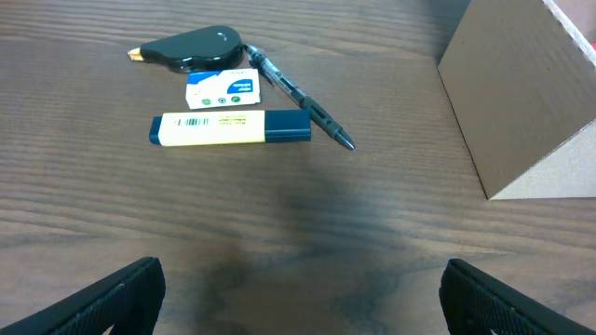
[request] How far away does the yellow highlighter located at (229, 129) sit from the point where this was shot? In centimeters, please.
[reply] I'd estimate 21.5 centimeters.
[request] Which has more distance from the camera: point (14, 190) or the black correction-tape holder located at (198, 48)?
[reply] The black correction-tape holder located at (198, 48) is the farther one.
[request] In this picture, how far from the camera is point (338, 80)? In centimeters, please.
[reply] I'd estimate 26.3 centimeters.
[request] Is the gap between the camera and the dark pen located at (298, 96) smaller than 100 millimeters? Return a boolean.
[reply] False
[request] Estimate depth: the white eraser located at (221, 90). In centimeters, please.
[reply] I'd estimate 23.2 centimeters.
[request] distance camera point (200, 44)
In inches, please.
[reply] 10.1 inches, roughly.
